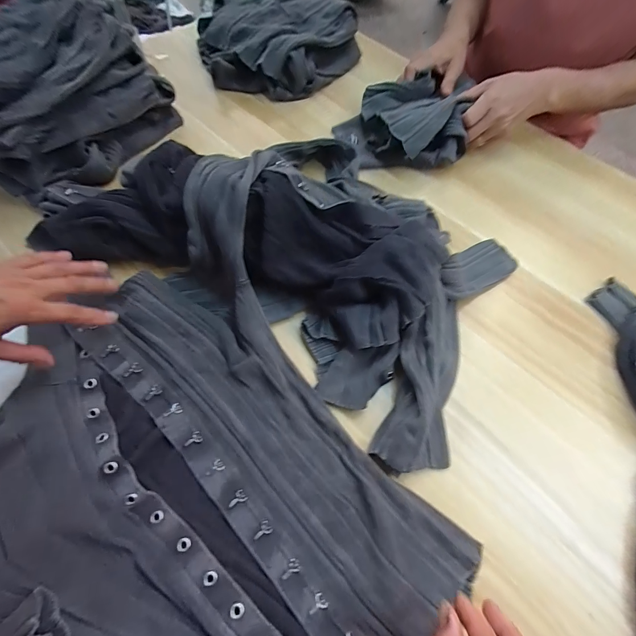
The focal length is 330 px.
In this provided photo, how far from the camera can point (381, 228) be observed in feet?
1.248

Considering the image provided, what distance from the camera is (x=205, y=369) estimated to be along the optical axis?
377 mm

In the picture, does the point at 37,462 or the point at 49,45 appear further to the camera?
the point at 49,45

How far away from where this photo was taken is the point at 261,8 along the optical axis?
613 millimetres

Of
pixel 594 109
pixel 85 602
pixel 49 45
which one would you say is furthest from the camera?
pixel 594 109

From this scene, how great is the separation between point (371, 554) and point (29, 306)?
1.257 feet

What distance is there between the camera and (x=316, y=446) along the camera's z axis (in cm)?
35.2

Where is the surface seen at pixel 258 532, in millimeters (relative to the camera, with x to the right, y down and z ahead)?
(-56, 202, 318)

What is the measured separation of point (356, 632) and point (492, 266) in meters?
0.438

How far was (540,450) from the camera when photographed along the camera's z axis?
1.189ft

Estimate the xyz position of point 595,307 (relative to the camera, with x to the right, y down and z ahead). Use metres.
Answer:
(0.374, -0.014, 0.445)

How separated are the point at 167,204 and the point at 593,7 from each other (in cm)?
76.4

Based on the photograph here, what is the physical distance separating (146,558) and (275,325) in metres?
0.256

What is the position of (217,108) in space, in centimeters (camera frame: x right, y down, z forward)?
(-18.3, -38.5, 61.4)

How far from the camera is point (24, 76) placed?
41.5 centimetres

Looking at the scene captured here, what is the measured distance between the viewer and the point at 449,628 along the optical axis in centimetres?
23.2

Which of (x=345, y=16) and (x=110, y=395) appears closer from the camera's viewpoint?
(x=110, y=395)

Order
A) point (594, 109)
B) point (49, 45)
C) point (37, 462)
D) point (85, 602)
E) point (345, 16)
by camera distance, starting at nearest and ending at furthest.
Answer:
point (85, 602), point (37, 462), point (49, 45), point (594, 109), point (345, 16)

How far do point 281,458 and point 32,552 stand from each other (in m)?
0.227

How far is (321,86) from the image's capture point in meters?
0.640

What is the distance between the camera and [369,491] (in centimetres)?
32.9

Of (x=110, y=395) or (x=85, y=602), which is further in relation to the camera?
(x=110, y=395)

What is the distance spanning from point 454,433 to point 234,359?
0.260 m
